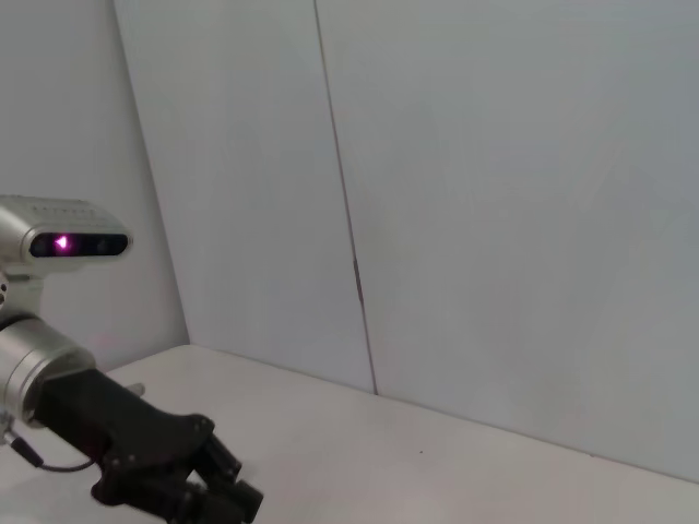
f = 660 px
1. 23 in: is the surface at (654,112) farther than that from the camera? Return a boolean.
false
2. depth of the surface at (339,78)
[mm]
641 mm
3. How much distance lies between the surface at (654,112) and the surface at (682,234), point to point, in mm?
84 mm
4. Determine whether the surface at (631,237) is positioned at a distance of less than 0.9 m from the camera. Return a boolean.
true
